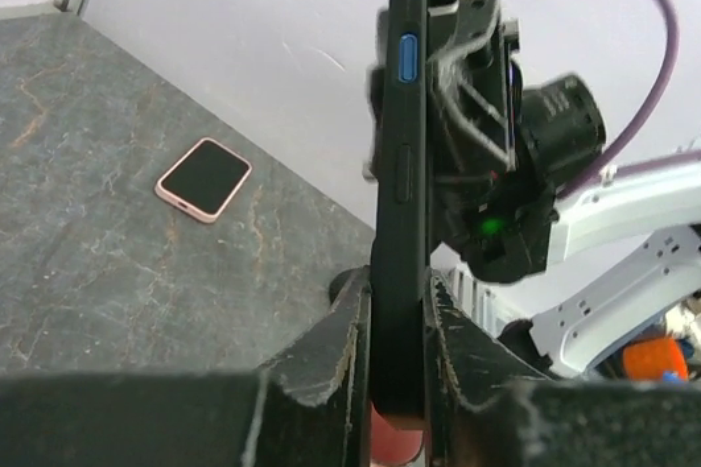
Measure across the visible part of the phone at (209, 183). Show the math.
Physical size ≈ 7.9 cm
Opposite edges: (177, 161), (232, 198)
Apparent size = √((232 − 177)² + (198 − 161)²) = 66 px
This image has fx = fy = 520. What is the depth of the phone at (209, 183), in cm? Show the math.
Depth = focal length × physical size ÷ apparent size = 520 × 7.9 ÷ 66 = 62.2 cm
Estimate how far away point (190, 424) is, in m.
0.033
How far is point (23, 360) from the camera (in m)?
0.375
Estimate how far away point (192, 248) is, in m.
0.556
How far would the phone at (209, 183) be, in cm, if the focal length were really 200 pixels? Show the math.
Depth = focal length × physical size ÷ apparent size = 200 × 7.9 ÷ 66 = 23.9 cm
